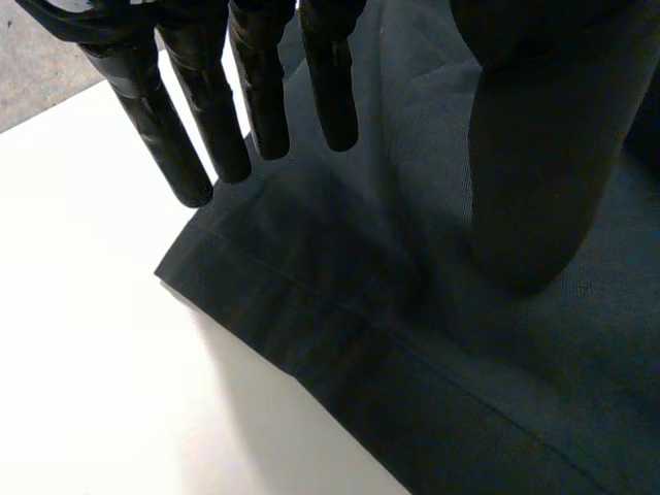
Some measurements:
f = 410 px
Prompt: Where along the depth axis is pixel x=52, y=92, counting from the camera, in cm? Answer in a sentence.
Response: Pixel x=52, y=92 sits 55.4 cm from the camera.

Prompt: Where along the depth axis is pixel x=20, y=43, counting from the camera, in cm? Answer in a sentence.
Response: Pixel x=20, y=43 sits 51.4 cm from the camera.

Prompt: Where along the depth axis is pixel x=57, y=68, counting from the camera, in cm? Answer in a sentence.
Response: Pixel x=57, y=68 sits 54.5 cm from the camera.

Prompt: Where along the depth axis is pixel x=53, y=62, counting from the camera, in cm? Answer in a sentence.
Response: Pixel x=53, y=62 sits 54.0 cm from the camera.

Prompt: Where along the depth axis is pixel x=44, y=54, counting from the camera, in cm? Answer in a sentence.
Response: Pixel x=44, y=54 sits 53.1 cm from the camera.

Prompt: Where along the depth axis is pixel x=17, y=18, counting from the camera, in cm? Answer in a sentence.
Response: Pixel x=17, y=18 sits 50.2 cm from the camera.

